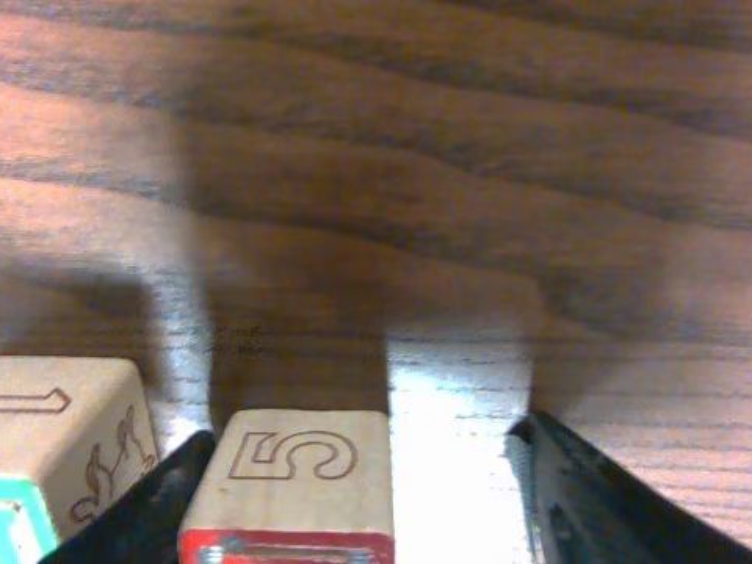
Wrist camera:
### Please find the distance between the cube near column 293, row 495 and the gripper's fingertips.
Looks like 2.2 cm.

